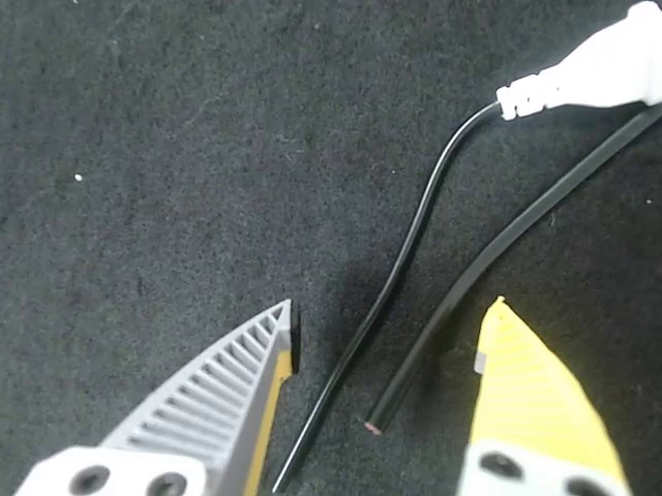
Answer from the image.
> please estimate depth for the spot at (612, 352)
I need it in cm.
Approx. 13.2 centimeters.
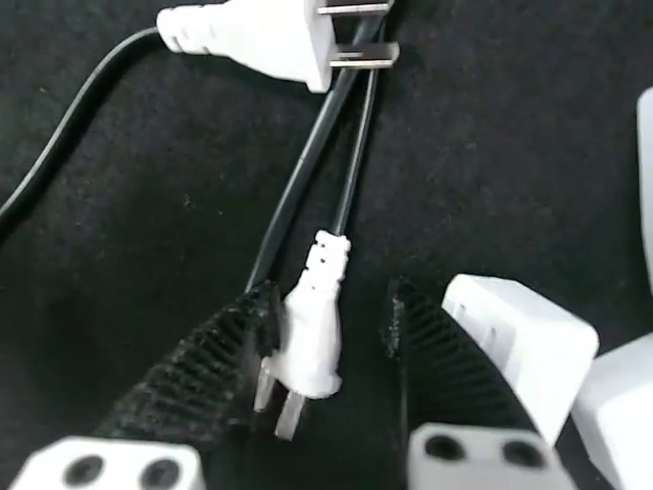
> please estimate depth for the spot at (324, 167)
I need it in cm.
Approx. 11.5 centimeters.
